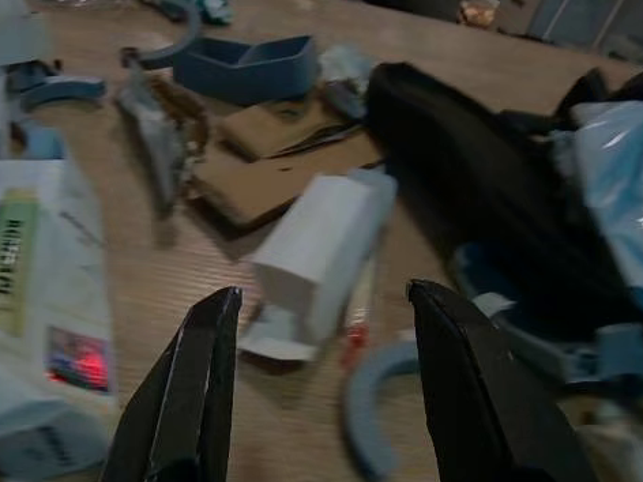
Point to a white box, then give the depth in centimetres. x=323, y=248, 23.6cm
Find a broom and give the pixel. broom not found
